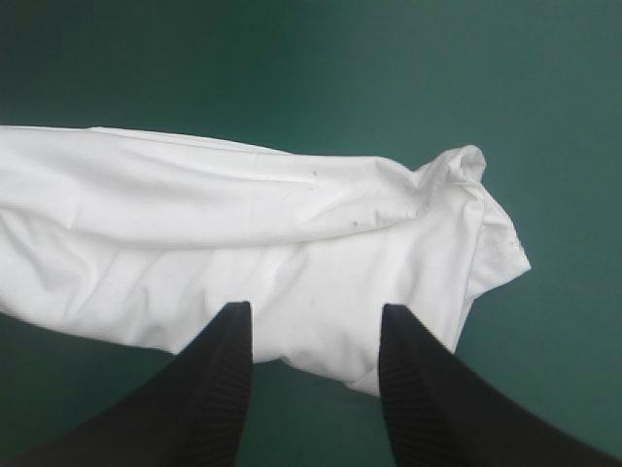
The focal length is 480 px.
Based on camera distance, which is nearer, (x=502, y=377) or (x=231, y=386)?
(x=231, y=386)

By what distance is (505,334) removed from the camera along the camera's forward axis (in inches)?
11.72

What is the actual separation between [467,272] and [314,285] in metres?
0.088

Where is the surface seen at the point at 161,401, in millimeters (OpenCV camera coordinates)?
(-23, 30, 75)

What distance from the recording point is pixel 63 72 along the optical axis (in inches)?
15.13

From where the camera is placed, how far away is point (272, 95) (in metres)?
0.344

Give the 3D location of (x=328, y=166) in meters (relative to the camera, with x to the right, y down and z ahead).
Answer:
(0.012, -0.029, 0.315)

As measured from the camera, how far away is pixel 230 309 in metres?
0.112

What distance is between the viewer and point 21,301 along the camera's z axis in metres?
0.356

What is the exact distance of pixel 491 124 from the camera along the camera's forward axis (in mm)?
311

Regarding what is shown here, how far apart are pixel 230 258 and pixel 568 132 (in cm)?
22.9

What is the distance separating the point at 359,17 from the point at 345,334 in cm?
21.5

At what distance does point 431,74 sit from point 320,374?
0.206 m

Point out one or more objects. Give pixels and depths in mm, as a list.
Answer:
- T-shirt [254, 233]: 310 mm

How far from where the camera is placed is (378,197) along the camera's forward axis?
0.980 ft

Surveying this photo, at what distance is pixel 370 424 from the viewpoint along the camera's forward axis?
0.309 meters

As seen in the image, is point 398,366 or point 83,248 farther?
point 83,248

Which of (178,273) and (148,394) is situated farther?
(178,273)
